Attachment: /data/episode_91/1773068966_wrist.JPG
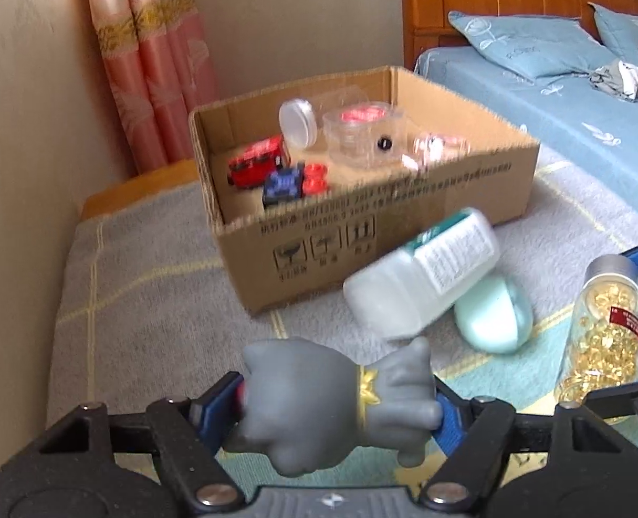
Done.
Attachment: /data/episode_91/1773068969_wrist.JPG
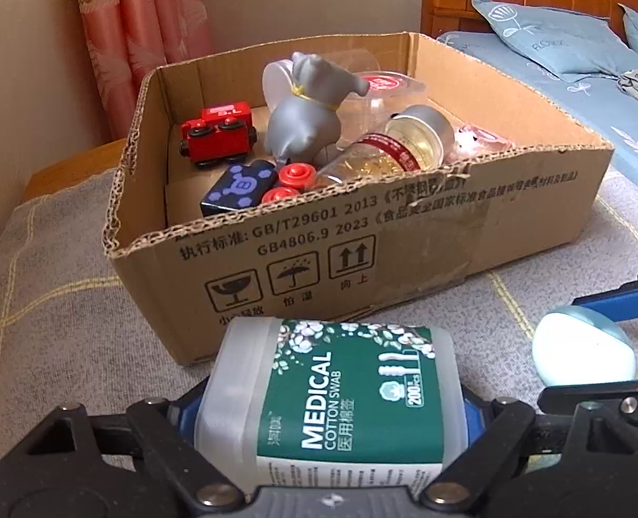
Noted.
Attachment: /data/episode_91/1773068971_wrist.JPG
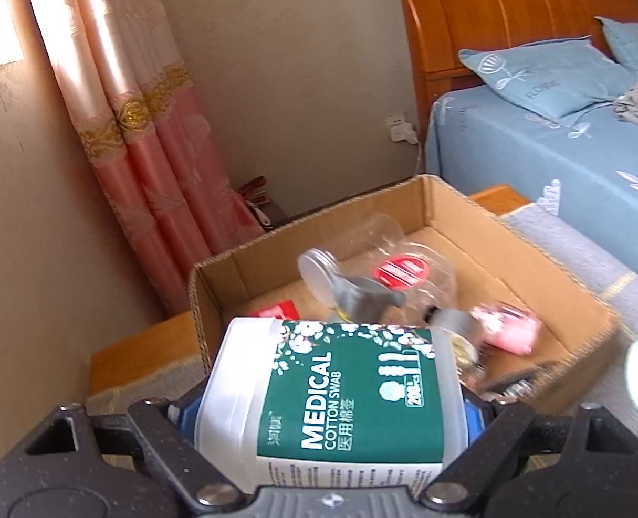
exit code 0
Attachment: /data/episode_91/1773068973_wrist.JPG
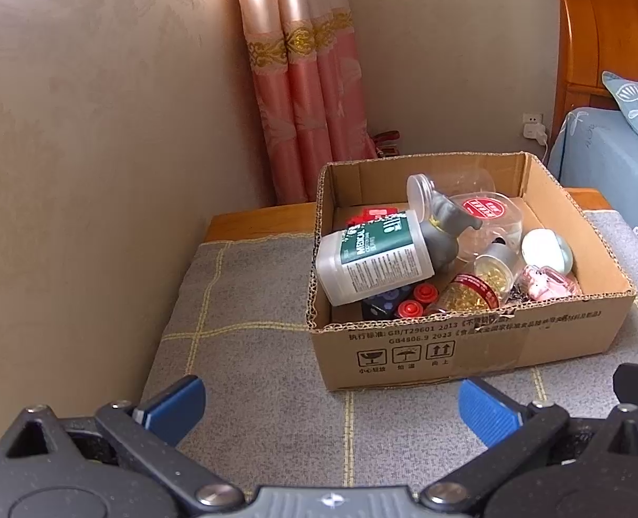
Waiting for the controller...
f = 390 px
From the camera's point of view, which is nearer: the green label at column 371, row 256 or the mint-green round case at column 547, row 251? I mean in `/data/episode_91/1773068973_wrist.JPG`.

I'd say the green label.

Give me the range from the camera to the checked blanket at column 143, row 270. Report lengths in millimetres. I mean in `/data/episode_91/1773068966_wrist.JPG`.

I'd say 310mm.

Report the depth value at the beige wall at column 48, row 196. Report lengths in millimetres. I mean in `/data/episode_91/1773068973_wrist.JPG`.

The depth is 242mm.

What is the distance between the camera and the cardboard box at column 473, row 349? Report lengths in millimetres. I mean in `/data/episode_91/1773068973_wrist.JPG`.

Around 257mm.

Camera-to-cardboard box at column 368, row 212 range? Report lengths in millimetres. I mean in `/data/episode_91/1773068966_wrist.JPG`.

Roughly 244mm from the viewpoint.

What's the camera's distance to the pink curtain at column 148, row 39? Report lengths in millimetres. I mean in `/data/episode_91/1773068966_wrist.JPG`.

The depth is 547mm.

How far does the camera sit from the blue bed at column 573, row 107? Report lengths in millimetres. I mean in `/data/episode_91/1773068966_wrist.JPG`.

That's 783mm.

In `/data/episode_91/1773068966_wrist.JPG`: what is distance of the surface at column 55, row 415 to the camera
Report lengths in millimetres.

About 216mm.

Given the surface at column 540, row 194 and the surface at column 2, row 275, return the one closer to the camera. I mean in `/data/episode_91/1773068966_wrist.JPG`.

It's the surface at column 2, row 275.

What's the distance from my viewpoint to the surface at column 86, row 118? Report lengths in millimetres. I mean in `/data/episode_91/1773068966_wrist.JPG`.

Depth: 512mm.

